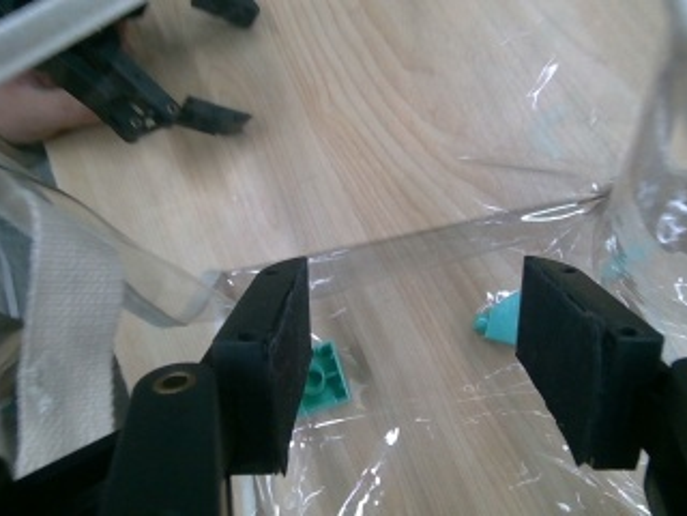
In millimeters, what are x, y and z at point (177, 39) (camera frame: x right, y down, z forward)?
(-116, -153, 334)

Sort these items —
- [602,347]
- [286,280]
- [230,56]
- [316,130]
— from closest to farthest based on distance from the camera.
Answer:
[602,347] → [286,280] → [316,130] → [230,56]

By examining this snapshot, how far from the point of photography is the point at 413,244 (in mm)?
275

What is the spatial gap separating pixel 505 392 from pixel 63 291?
212 millimetres

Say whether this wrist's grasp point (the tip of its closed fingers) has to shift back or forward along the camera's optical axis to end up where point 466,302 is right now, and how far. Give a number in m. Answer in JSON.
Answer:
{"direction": "forward", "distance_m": 0.152}

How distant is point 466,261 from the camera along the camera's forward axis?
0.268 m

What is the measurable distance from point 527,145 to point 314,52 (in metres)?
0.151

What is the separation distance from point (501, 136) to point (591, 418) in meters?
0.236

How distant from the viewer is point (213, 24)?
1.086 ft

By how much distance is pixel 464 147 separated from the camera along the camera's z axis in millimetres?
280

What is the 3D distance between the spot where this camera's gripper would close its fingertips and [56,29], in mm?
116

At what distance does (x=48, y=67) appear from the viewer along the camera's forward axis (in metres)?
0.246

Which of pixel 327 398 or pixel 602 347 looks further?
pixel 327 398

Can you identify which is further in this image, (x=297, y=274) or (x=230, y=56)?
(x=230, y=56)

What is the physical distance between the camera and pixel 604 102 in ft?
0.884

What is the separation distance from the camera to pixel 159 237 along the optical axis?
0.307m

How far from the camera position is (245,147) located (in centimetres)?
30.8

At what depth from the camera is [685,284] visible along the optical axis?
9.57 inches

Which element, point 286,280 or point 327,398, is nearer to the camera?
point 286,280

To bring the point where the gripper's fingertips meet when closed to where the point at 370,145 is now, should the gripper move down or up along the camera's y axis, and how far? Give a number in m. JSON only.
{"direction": "up", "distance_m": 0.077}

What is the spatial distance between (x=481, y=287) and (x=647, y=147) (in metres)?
0.128

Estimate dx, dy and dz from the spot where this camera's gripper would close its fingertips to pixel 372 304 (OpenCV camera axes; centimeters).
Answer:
(0.0, 2.1, 16.2)

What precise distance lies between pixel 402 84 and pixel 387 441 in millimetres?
216

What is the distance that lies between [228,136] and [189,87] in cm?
4.9

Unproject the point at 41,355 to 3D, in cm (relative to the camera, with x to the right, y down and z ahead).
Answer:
(-9.3, 3.0, 15.0)

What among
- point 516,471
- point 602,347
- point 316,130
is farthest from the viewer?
point 316,130

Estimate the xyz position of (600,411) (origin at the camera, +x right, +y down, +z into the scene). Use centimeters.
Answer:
(4.0, 2.4, 6.9)
